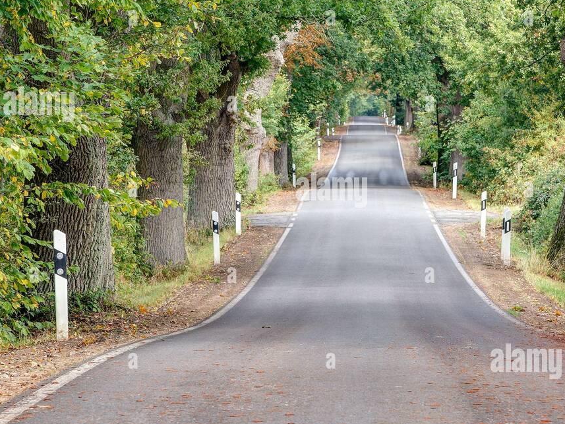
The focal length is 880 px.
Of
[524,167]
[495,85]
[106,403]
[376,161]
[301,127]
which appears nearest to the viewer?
[106,403]

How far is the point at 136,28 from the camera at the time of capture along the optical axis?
13.9 m

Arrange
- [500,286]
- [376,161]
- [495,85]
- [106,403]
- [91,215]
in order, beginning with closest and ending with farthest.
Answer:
[106,403], [91,215], [500,286], [495,85], [376,161]

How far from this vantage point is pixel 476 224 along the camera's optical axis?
31498mm

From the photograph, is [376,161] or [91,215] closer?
[91,215]

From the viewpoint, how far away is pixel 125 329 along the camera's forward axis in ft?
42.5

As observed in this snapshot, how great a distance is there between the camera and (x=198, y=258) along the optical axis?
77.0ft

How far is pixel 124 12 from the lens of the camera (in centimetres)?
1338

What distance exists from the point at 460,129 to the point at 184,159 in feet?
58.9

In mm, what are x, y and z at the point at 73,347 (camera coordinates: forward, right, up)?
(10957, -2566, -1663)

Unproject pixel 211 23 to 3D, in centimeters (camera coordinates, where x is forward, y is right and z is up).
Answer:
(2037, -161, 433)

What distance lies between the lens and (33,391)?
7715 mm

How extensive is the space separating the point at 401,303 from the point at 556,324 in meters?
3.26

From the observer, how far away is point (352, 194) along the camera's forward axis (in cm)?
4385

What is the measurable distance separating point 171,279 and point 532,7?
11.1m

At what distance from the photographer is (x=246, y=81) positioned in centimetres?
3060

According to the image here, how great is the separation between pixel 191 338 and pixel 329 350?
7.51 feet

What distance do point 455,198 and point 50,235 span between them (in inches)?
1194

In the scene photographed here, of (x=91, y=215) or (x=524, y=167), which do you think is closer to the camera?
(x=91, y=215)

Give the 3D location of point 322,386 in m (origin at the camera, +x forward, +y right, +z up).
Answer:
(7.88, 0.36, -1.57)

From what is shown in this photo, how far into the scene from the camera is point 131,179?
39.6 ft

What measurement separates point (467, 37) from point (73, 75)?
97.3 ft

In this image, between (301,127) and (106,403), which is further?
(301,127)
